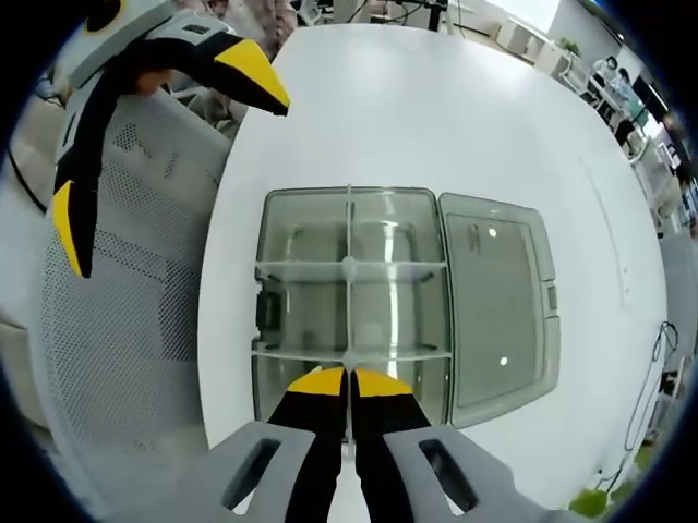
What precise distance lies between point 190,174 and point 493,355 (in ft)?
1.05

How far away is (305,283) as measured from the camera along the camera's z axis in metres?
0.17

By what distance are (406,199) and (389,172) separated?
66 mm

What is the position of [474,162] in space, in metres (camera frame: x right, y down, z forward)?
(0.135, -0.112, 0.205)

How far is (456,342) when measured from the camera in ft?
0.39

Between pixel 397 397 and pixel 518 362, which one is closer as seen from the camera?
pixel 397 397

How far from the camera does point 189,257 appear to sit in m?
0.20

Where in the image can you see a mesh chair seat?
[131, 316]

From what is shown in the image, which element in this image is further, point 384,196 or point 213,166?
point 213,166

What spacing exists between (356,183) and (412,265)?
0.11 metres

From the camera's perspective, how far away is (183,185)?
7.20 inches

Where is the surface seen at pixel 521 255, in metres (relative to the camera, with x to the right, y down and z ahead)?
(0.141, -0.009, 0.151)

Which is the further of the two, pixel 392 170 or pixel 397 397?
pixel 392 170

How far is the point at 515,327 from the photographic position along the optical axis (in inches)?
5.41

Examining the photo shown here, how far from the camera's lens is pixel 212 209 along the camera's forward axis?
8.62 inches

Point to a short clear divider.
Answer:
(349, 362)

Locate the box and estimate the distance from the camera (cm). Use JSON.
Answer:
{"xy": [300, 305], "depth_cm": 17.1}

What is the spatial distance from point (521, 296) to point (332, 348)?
15.3 centimetres

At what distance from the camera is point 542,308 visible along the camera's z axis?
13.9 centimetres

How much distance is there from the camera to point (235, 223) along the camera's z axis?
19.2cm
